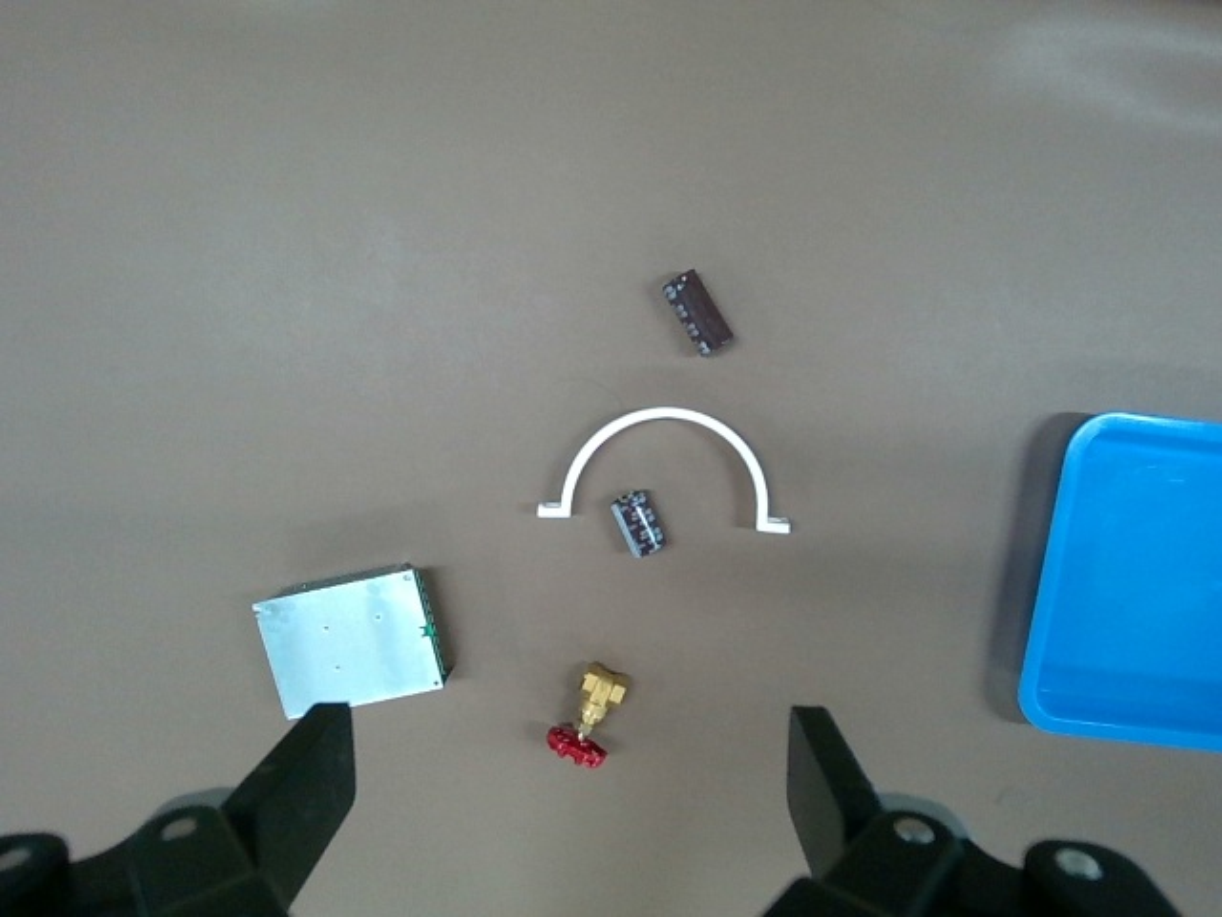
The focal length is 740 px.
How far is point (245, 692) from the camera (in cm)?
61.6
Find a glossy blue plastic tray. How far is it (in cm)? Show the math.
Position in the image: (1121, 663)
Edge pixels: (1120, 415), (1120, 738)
Size in pixels = 738 - 415 = 323 px
Actual size ~ 26.2 cm
Depth = focal length * actual size / size in pixels = 740 * 26.2 / 323 = 60.0 cm
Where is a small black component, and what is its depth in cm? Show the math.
Position in the image: (697, 314)
Edge pixels: (676, 277), (719, 349)
Size in pixels = sqrt((719 - 676)**2 + (349 - 277)**2) = 84 px
Actual size ~ 6.3 cm
Depth = focal length * actual size / size in pixels = 740 * 6.3 / 84 = 55.5 cm
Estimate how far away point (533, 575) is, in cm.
60.8
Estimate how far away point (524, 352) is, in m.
0.585
